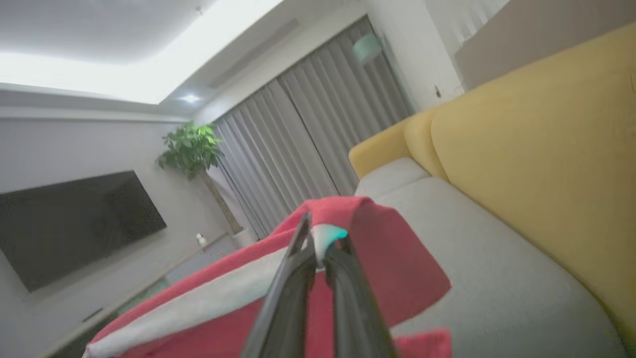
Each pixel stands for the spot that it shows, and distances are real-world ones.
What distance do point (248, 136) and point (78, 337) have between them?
305.4 cm

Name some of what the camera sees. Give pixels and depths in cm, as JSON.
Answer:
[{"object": "dark television", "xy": [74, 223], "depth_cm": 192.0}, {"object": "bright recessed ceiling light", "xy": [123, 74], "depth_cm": 276.2}, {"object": "leafy potted plant", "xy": [191, 147], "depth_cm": 314.4}]

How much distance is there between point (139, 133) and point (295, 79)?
219.1 cm

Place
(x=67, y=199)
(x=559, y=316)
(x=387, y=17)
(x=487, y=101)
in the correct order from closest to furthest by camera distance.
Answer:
(x=559, y=316), (x=487, y=101), (x=67, y=199), (x=387, y=17)

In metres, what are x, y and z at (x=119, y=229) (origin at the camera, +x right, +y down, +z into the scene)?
(-1.824, 0.288, 2.210)

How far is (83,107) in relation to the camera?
2412mm

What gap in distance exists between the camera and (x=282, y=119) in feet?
12.31

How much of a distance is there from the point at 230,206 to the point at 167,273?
1734 millimetres

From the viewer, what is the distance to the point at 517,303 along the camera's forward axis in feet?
1.38

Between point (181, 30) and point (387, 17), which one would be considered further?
point (181, 30)

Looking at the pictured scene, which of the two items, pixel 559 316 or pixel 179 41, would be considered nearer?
pixel 559 316

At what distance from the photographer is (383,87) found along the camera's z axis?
343.1 cm

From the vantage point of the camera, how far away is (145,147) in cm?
293.7

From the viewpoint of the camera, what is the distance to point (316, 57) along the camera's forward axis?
350.4 cm

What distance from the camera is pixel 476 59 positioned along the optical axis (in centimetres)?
118.6

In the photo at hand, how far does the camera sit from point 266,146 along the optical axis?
12.715ft

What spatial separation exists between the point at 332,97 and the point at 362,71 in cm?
54.2

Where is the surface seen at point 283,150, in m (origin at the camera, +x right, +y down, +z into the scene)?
(-0.544, -0.752, 3.854)
